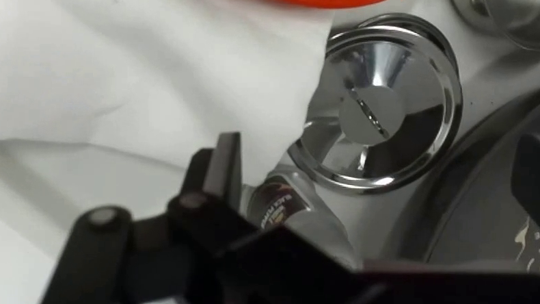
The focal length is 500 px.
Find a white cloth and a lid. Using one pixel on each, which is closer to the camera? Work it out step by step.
White cloth: at (117, 51), depth ≈ 20.1 cm
Lid: at (385, 109), depth ≈ 28.0 cm
Depths: 20.1 < 28.0
Closer: white cloth
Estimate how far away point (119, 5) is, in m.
0.189
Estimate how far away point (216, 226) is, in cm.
10.8
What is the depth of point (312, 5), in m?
0.210
